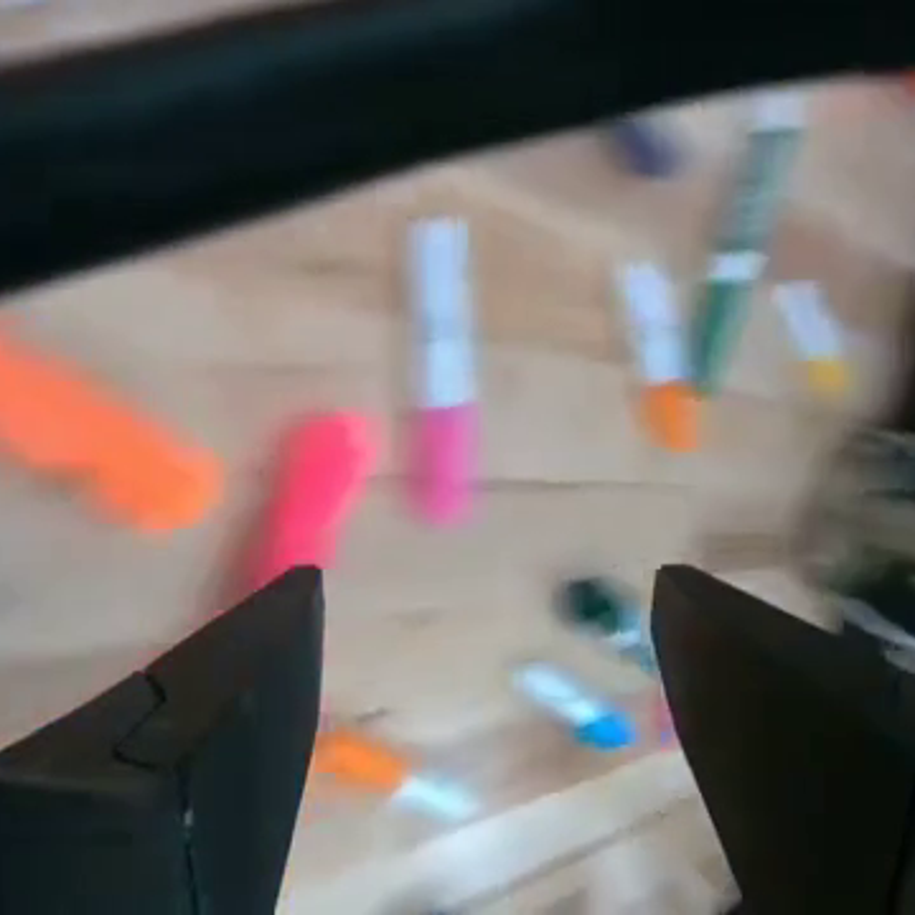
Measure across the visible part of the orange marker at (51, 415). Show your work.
Actual size ≈ 1.9 cm
Edges: (24, 463), (75, 375)
Size in the image = √((75 - 24)² + (463 - 375)²) = 102 px
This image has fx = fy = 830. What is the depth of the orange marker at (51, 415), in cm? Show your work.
Distance = focal length × actual size / size in the image = 830 × 1.9 / 102 = 15.5 cm
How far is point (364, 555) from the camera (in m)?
0.238
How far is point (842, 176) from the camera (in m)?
0.375
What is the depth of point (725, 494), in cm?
37.6
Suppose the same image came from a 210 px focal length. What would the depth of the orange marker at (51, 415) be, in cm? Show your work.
Distance = focal length × actual size / size in the image = 210 × 1.9 / 102 = 3.9 cm
